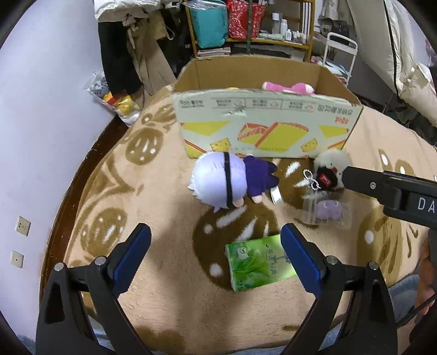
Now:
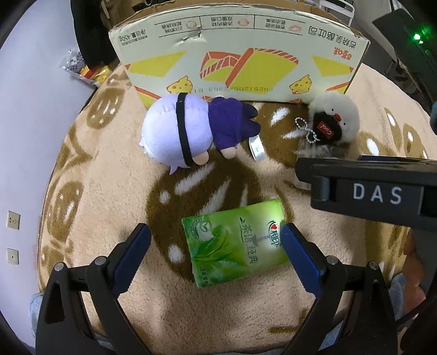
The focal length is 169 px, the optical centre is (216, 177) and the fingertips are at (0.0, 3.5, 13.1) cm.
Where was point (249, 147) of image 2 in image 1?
[270, 194]
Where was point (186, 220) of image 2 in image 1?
[230, 245]
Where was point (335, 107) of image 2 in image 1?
[333, 162]
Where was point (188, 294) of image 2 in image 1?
[224, 300]
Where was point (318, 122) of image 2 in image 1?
[320, 174]
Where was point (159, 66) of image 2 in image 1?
[207, 128]
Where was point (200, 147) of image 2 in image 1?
[239, 195]
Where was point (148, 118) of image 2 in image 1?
[199, 170]
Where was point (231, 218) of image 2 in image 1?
[260, 244]
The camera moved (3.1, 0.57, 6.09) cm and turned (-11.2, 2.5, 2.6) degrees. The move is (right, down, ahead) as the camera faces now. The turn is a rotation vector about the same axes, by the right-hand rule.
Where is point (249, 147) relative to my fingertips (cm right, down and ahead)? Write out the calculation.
Match in image 1: (270, 194)
Lens distortion: too large to triangulate
Estimated depth ≈ 15.9 cm
Right of the camera = (x − centre x) × depth ÷ focal length = (249 − 216) × 15.9 ÷ 169 = 3.1 cm
Down from the camera = (y − centre y) × depth ÷ focal length = (147 − 177) × 15.9 ÷ 169 = -2.8 cm
Offset = (right, down, depth) − fingertips = (3.1, -2.8, 15.9) − (0.0, 3.5, 13.1) = (3.1, -6.3, 2.8) cm
Would the fingertips close on that exact spot? no
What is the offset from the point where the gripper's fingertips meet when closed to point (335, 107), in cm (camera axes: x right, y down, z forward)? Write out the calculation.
Match in image 1: (333, 162)
Lens distortion: too large to triangulate
Estimated depth ≈ 13.0 cm
Right of the camera ≈ 12.3 cm
Down from the camera ≈ -7.3 cm
Offset = (right, down, depth) − fingertips = (12.3, -7.3, 13.0) − (0.0, 3.5, 13.1) = (12.3, -10.8, -0.1) cm
Would the fingertips close on that exact spot? no
